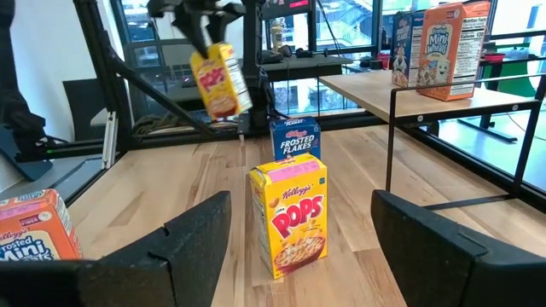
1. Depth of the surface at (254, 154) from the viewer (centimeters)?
approx. 64.9 centimeters
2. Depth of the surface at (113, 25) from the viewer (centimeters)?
approx. 324.7 centimeters
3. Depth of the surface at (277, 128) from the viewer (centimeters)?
approx. 41.9 centimeters
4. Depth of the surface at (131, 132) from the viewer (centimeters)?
approx. 72.9 centimeters
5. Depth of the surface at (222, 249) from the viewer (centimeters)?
approx. 9.3 centimeters
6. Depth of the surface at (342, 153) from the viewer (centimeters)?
approx. 62.0 centimeters
